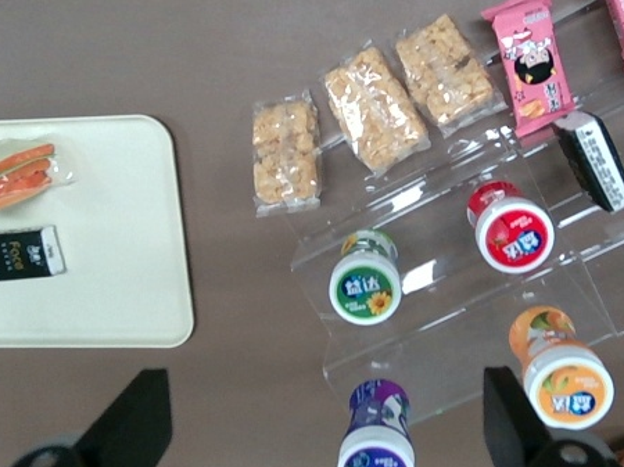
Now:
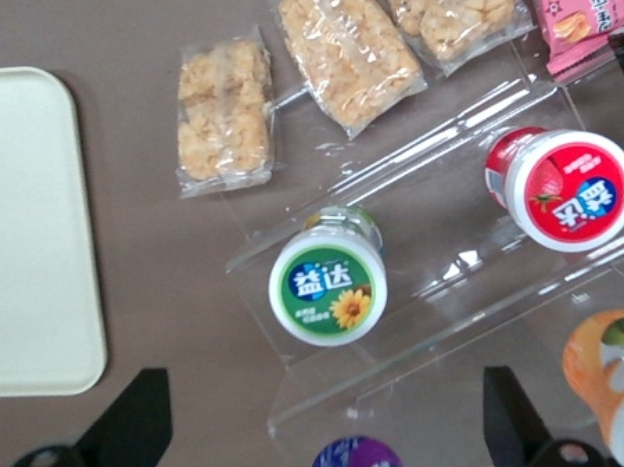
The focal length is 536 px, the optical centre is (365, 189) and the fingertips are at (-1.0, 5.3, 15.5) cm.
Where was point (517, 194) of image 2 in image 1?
[481, 237]
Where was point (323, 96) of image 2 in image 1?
[357, 146]
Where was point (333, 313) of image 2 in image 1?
[368, 305]
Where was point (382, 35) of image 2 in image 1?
[399, 107]
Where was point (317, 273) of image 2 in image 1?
[359, 281]
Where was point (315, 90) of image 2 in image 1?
[350, 141]
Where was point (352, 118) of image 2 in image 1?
[378, 163]
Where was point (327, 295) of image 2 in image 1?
[365, 295]
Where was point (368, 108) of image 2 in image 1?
[388, 158]
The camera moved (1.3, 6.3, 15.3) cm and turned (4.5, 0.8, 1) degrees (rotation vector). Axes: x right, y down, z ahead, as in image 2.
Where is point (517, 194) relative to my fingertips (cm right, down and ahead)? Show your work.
Same point in image 1: (481, 237)
Lens distortion: small
With the camera's turn undone = (481, 237) rotated by (-4.5, -0.8, -1) degrees = (476, 278)
Disparity in y = 278 - 194 = 84 px
Pixels from centre = 278 - 189 = 89 px
Depth = (focal length * move down - pixels from centre * move ahead) / disparity = (536 * 6.3 - 89 * 15.3) / 84 = (3376.8 - 1361.7) / 84 = 2015.1 / 84 = 24.0 cm
Right of the camera = (x - centre x) * depth / focal length = (517 - 365) * 24.0 / 536 = 6.8 cm
Down from the camera = (y - centre y) * depth / focal length = (194 - 189) * 24.0 / 536 = 0.2 cm
From the fingertips = (right, down, depth) - fingertips = (6.8, 0.2, 24.0) - (-1.0, 5.3, 15.5) = (7.8, -5.1, 8.5) cm
Would closing now pinch that exact spot? no
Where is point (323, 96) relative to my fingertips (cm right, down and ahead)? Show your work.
Same point in image 1: (357, 146)
Lens distortion: small
With the camera's turn undone = (357, 146) rotated by (-4.5, -0.8, -1) degrees = (349, 188)
Disparity in y = 188 - 96 = 92 px
Pixels from centre = 188 - 189 = -1 px
Depth = (focal length * move down - pixels from centre * move ahead) / disparity = (536 * 6.3 - (-1) * 15.3) / 92 = (3376.8 - (-15.3)) / 92 = 3392.1 / 92 = 36.9 cm
Right of the camera = (x - centre x) * depth / focal length = (323 - 365) * 36.9 / 536 = -2.9 cm
Down from the camera = (y - centre y) * depth / focal length = (96 - 189) * 36.9 / 536 = -6.4 cm
From the fingertips = (right, down, depth) - fingertips = (-2.9, -6.4, 36.9) - (-1.0, 5.3, 15.5) = (-1.9, -11.7, 21.4) cm
Would closing now pinch that exact spot? no
